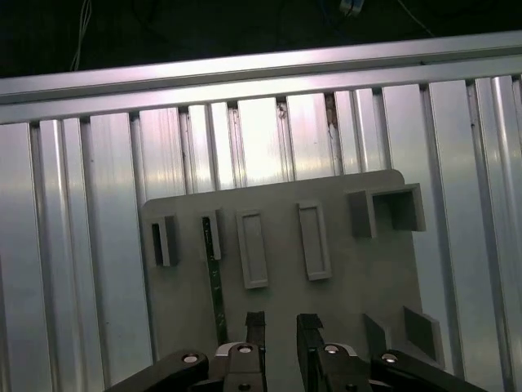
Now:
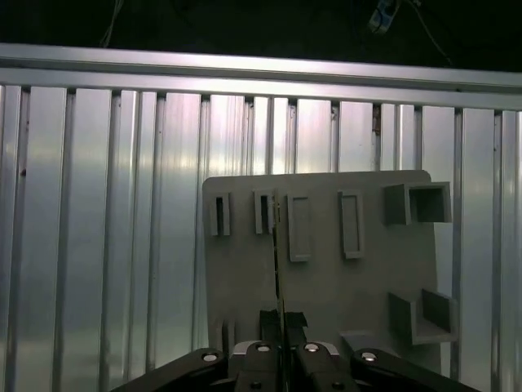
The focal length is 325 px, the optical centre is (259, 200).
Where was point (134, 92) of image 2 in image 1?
[55, 121]
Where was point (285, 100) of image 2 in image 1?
[224, 104]
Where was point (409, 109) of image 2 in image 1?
[366, 94]
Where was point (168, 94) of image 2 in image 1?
[92, 117]
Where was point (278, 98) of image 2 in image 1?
[215, 103]
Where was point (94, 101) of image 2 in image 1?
[11, 137]
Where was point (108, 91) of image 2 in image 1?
[26, 124]
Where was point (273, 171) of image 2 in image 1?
[221, 186]
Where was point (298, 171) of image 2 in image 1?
[248, 181]
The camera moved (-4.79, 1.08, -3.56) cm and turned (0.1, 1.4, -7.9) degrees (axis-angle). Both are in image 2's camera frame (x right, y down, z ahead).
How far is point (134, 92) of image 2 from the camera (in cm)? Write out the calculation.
Match in image 1: (55, 121)
Lens distortion: small
With the camera's turn undone = (55, 121) rotated by (-0.1, -1.4, 7.9) degrees = (57, 92)
Disparity in x = 57 - 134 = -77 px
Pixels from centre = 57 - 259 = -202 px
Depth = (focal length * move right - pixels from centre * move ahead) / disparity = (325 * (-4.79) - (-202) * (-3.56)) / (-77) = (-1556.75 - 719.12) / (-77) = -2275.87 / (-77) = 29.6 cm
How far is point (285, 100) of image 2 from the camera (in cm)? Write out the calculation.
Match in image 1: (224, 104)
Lens distortion: small
With the camera's turn undone = (224, 104) rotated by (-0.1, -1.4, 7.9) degrees = (230, 100)
Disparity in x = 230 - 285 = -55 px
Pixels from centre = 230 - 259 = -29 px
Depth = (focal length * move right - pixels from centre * move ahead) / disparity = (325 * (-4.79) - (-29) * (-3.56)) / (-55) = (-1556.75 - 103.24) / (-55) = -1659.99 / (-55) = 30.2 cm
